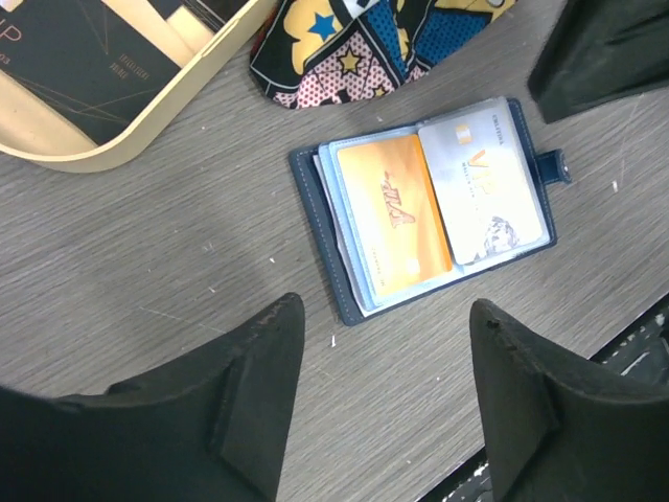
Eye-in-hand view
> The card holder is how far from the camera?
Maybe 30 centimetres.
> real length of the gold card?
Looks like 8 centimetres.
